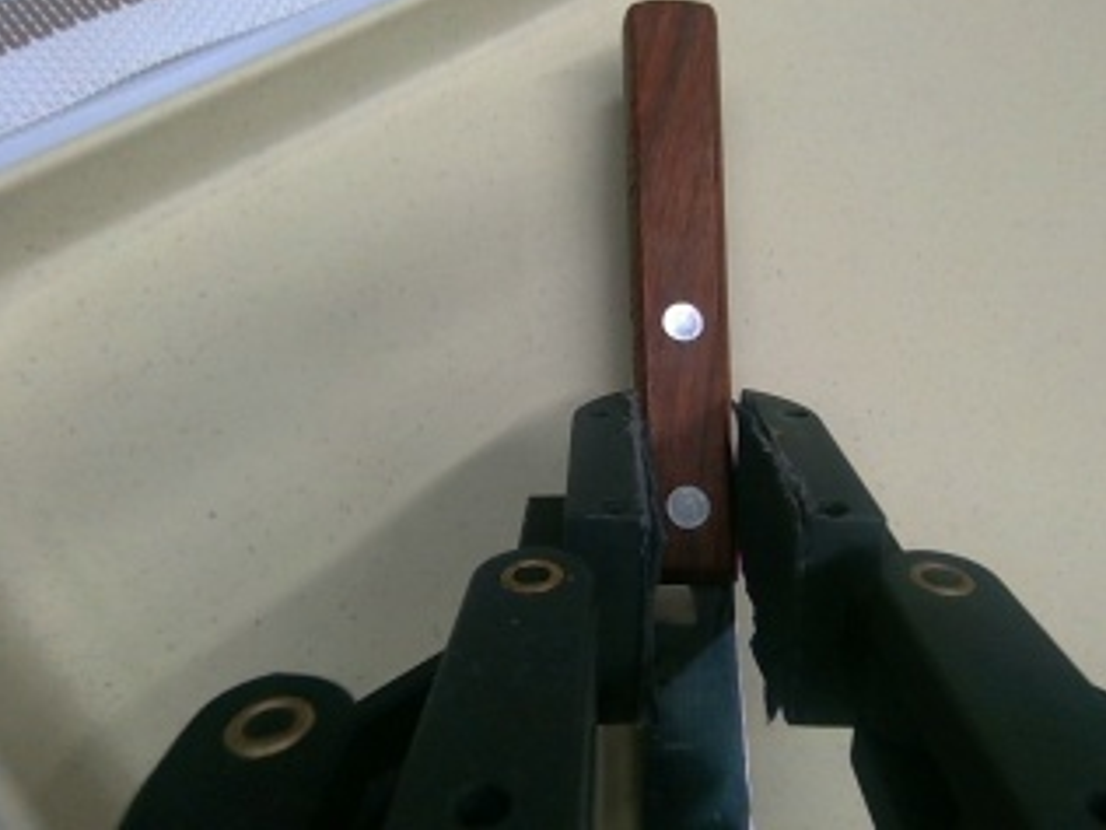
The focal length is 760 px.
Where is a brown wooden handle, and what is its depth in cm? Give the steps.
Location: (677, 208)
Opposite edges: (635, 293), (726, 291)
Size in the image = sqrt((726 - 635)^2 + (293 - 291)^2) = 91 px
Real size ≈ 1.2 cm
Distance from the camera = focal length * real size / size in the image = 760 * 1.2 / 91 = 10.0 cm
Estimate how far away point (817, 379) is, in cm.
13.2
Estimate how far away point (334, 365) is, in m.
0.115
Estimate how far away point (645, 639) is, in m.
0.075
